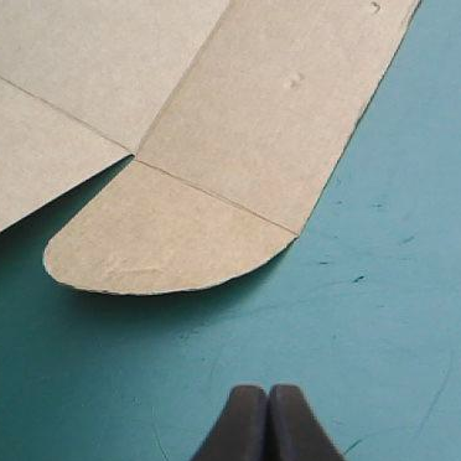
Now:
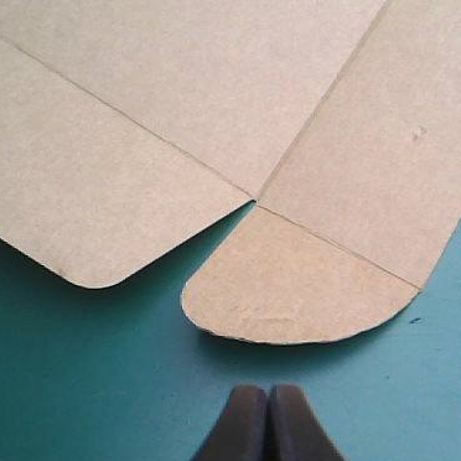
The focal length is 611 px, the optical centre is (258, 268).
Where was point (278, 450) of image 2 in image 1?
on the gripper
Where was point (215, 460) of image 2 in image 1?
on the gripper
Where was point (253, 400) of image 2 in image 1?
on the gripper
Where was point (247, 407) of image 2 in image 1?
on the gripper
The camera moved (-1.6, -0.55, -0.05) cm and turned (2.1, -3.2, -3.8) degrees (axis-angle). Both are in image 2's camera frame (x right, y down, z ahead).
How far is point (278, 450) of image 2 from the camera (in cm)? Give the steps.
In image 1: it moves with the camera, so can't triangulate
Depth by eye ≈ 9.7 cm
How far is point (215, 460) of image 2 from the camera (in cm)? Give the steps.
In image 1: it moves with the camera, so can't triangulate
Depth by eye ≈ 9.0 cm
